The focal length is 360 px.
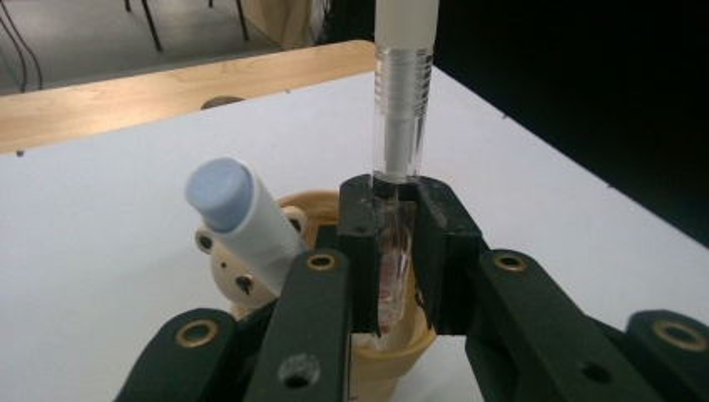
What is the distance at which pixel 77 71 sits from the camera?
139.4cm

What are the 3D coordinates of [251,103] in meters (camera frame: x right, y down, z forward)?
(-0.090, -0.086, 0.317)

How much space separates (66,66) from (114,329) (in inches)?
66.39

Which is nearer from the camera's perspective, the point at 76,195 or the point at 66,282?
the point at 66,282

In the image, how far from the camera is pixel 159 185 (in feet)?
0.775

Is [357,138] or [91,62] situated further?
[91,62]

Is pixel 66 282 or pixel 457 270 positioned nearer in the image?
pixel 457 270

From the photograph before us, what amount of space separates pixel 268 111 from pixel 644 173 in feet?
2.372

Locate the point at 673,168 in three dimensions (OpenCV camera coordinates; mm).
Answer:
(569, -59, 643)

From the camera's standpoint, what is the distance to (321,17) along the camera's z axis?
1637 mm

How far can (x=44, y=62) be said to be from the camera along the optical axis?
4.540 feet

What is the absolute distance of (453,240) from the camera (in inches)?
3.06

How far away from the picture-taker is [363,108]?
1.148 ft

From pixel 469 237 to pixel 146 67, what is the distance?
1772 millimetres

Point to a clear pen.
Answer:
(402,126)

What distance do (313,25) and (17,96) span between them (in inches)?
60.70

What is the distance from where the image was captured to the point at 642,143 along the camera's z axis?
2.200 feet

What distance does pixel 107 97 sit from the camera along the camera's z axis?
315mm

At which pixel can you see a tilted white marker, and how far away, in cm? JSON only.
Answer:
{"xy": [241, 221], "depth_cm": 6.0}
